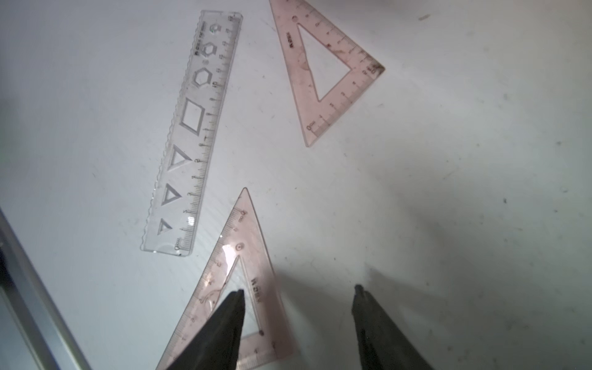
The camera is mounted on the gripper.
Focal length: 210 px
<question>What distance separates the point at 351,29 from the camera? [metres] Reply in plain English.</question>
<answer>0.139 m from the camera.</answer>
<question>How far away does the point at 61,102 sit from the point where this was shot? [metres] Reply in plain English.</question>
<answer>Approximately 0.148 m.</answer>
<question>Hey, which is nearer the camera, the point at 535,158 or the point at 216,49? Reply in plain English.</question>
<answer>The point at 535,158 is closest.</answer>
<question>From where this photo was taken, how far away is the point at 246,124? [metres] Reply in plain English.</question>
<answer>The camera is 0.132 m from the point at 246,124.</answer>
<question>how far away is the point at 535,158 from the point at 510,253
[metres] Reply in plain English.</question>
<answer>Estimated: 0.053 m.</answer>
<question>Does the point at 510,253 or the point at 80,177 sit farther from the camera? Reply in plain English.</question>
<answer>The point at 80,177 sits farther back.</answer>
